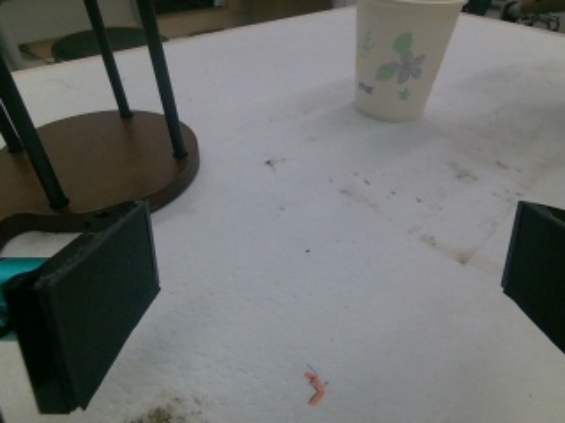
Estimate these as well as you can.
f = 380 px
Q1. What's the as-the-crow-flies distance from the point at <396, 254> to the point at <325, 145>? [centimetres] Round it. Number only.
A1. 10

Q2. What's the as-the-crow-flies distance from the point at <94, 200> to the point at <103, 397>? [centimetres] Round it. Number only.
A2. 9

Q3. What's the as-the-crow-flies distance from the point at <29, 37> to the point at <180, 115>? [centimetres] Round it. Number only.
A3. 202

